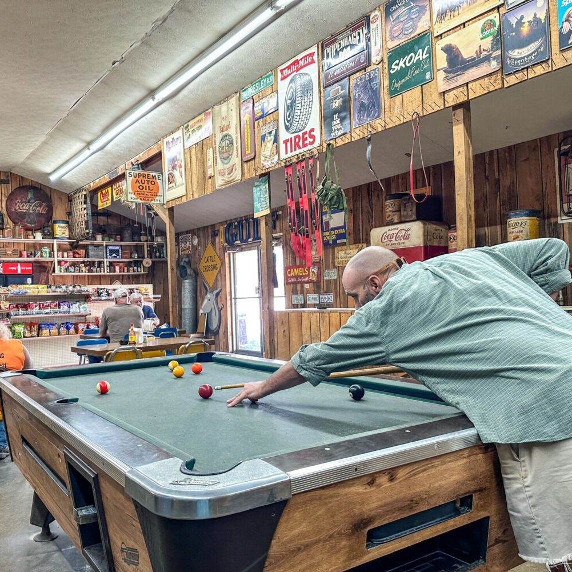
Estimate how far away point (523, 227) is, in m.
4.49
